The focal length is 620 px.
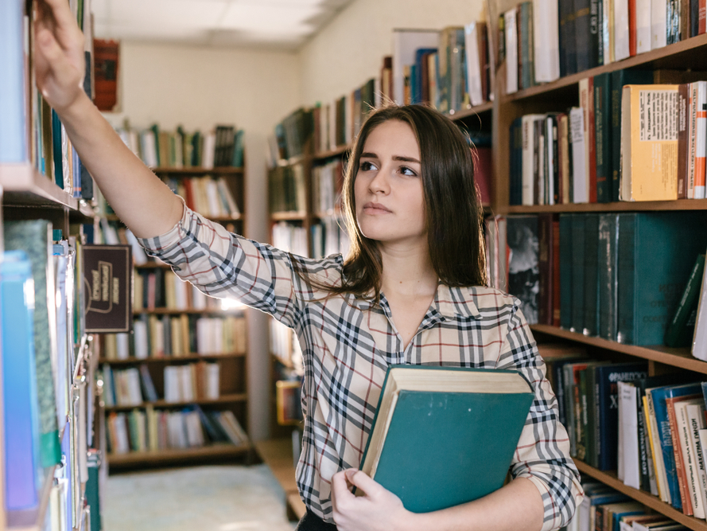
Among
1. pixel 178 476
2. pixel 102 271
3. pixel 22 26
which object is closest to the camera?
pixel 22 26

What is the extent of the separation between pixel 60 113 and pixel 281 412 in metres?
3.30

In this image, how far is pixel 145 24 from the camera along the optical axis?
12.7ft

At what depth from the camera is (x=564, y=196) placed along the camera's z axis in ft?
5.37

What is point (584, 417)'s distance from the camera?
157cm

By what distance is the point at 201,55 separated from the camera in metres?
4.35

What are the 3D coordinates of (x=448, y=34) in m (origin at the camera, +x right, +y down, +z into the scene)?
(0.31, -0.77, 2.08)

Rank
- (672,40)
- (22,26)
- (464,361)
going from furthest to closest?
(672,40), (464,361), (22,26)

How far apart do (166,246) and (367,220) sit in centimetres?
38

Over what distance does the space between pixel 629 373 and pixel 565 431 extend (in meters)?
0.53

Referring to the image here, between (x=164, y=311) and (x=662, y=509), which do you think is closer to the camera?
(x=662, y=509)

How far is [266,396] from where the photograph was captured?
14.6ft

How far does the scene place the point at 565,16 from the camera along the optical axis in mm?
1591

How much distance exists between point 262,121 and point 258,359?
172 centimetres

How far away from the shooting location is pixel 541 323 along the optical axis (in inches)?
67.6

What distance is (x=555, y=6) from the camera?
1629 millimetres

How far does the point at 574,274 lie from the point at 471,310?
57 centimetres

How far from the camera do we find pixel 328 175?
10.7 ft

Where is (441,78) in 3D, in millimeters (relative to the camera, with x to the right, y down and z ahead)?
(301, -638, 2134)

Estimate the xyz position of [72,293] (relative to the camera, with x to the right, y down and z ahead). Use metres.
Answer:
(-0.50, 0.05, 1.09)

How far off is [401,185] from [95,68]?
1672 millimetres

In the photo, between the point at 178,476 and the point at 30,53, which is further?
the point at 178,476

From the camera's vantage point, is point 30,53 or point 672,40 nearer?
point 30,53
